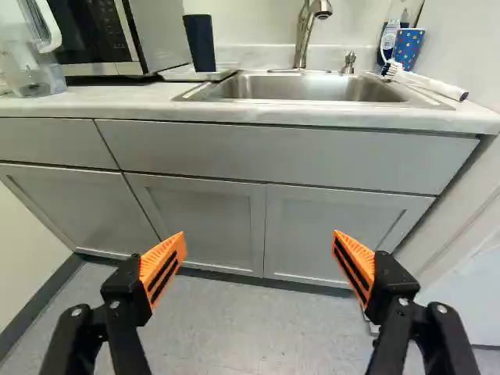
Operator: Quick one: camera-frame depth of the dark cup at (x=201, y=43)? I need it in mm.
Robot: about 585 millimeters
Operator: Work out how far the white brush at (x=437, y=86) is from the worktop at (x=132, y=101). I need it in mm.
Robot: about 783 millimeters
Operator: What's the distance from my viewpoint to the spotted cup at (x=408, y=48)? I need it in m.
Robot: about 0.626 meters
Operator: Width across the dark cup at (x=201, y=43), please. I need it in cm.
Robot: about 7.9 centimeters
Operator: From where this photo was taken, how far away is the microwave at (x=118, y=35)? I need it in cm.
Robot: about 50.8 centimeters
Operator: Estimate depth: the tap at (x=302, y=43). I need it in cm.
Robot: about 77.0 centimeters
